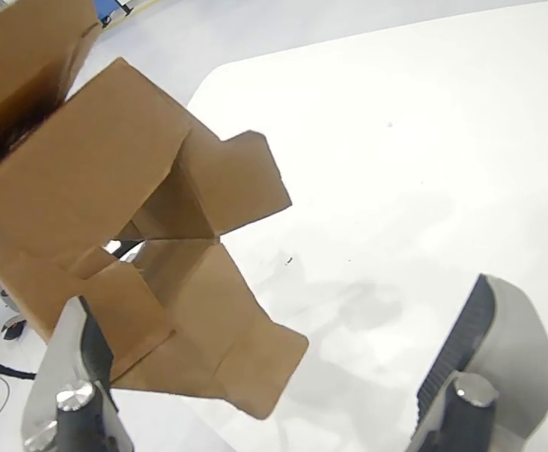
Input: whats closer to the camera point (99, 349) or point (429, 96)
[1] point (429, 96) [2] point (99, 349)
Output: [2] point (99, 349)
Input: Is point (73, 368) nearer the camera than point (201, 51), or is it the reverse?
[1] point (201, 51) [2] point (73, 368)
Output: [2] point (73, 368)
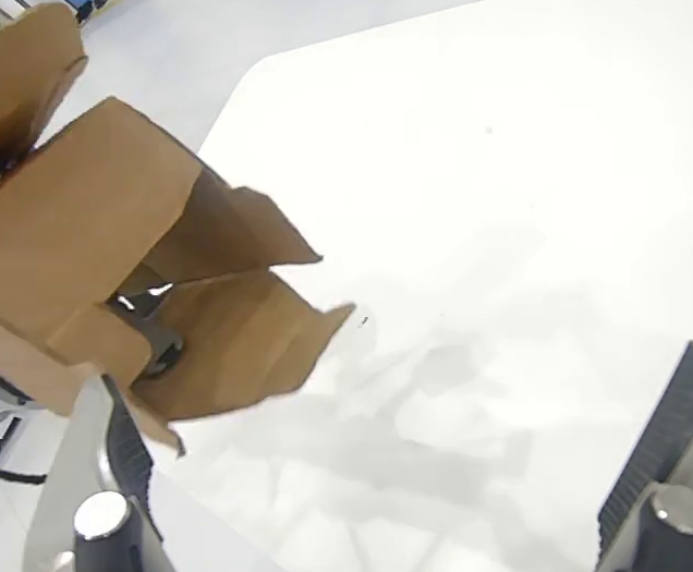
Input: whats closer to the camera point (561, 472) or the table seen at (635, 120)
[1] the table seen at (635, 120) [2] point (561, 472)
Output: [2] point (561, 472)
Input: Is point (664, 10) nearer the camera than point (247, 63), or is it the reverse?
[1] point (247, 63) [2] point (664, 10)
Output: [2] point (664, 10)
